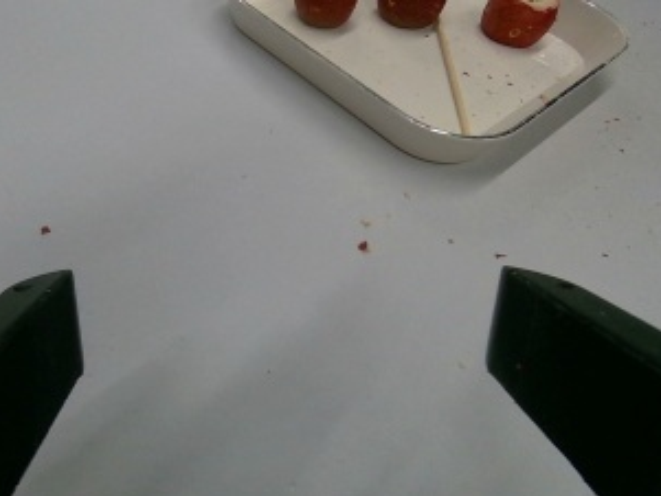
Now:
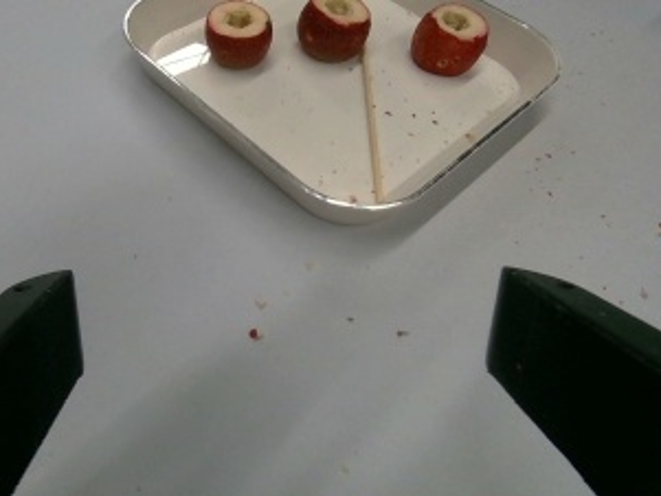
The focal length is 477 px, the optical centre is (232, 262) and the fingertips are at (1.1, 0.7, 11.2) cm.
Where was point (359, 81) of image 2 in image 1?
[436, 46]
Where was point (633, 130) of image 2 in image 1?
out of view
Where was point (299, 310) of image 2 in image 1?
[402, 231]
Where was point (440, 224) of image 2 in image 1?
[523, 168]
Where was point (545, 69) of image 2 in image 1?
[612, 41]
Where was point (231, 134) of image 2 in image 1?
[328, 71]
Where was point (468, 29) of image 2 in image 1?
[541, 2]
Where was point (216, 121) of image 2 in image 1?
[313, 59]
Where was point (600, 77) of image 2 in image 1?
[657, 58]
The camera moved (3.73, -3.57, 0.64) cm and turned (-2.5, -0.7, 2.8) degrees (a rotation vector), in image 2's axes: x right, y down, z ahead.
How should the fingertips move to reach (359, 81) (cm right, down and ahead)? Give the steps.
In image 1: (436, 46)
Lens distortion: small
Corrected for the turn = (436, 46) rotated by (2.5, 0.7, -2.8) degrees = (436, 9)
Disparity in x = 436 − 359 = 77 px
Pixels from centre = 436 − 232 = 204 px
Depth = (focal length × move right − pixels from centre × move ahead) / disparity = (477 × 3.73 − 204 × 0.64) / 77 = (1779.21 − 130.56) / 77 = 1648.65 / 77 = 21.4 cm
Right of the camera = (x − centre x) × depth / focal length = (359 − 232) × 21.4 / 477 = 5.7 cm
Down from the camera = (y − centre y) × depth / focal length = (81 − 262) × 21.4 / 477 = -8.1 cm
Offset = (right, down, depth) − fingertips = (5.7, -8.1, 21.4) − (1.1, 0.7, 11.2) = (4.6, -8.8, 10.2) cm
Is that point where the fingertips would close? no
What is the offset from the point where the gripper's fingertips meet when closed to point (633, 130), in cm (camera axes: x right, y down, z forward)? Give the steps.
In image 1: out of view, so can't triangulate
Estimated depth ≈ 20.9 cm
Right of the camera ≈ 17.8 cm
Down from the camera ≈ -5.9 cm
Offset = (right, down, depth) − fingertips = (17.8, -5.9, 20.9) − (1.1, 0.7, 11.2) = (16.7, -6.6, 9.7) cm
Is that point where the fingertips would close? no
